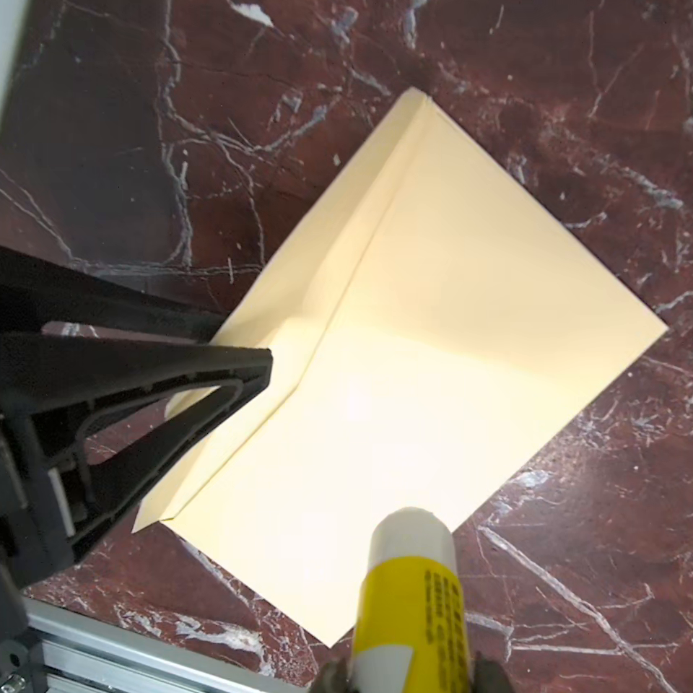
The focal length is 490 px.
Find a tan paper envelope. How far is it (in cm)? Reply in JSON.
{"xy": [439, 316], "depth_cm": 18.4}
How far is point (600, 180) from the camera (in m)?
0.159
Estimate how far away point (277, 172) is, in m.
0.175
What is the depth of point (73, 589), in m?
0.284
